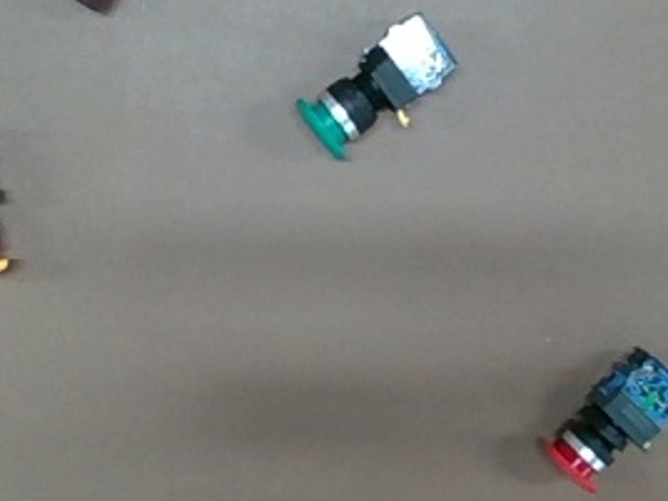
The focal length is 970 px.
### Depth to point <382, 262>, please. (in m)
0.526m

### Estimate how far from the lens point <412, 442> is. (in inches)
21.4in

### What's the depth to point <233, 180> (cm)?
51.8cm

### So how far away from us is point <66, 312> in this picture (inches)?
20.9in

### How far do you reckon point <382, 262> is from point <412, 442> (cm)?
10.5cm

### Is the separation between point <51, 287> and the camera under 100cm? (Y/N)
Y

